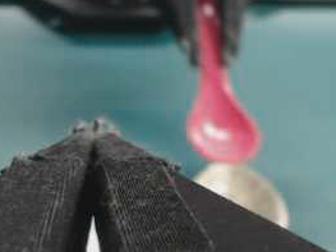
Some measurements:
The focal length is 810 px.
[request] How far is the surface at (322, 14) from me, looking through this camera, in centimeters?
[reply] 72.7
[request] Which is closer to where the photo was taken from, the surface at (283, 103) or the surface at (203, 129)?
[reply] surface at (203, 129)
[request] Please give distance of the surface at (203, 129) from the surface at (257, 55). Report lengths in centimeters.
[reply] 24.3
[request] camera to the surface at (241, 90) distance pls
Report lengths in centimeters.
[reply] 62.4
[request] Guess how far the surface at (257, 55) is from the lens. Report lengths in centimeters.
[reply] 66.3
